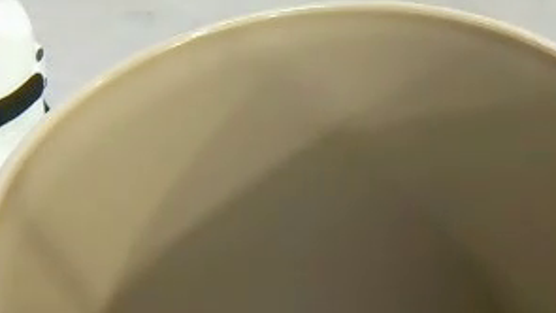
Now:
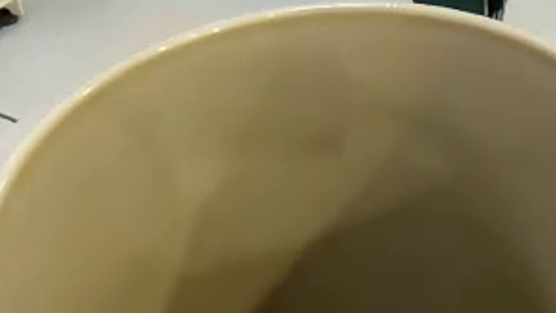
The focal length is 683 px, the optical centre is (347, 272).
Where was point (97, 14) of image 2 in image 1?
out of view
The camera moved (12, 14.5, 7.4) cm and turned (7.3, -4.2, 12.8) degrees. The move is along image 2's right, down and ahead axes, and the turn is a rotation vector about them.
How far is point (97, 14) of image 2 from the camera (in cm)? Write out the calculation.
Same point in image 1: out of view, so can't triangulate
Depth by eye ≈ 276.7 cm
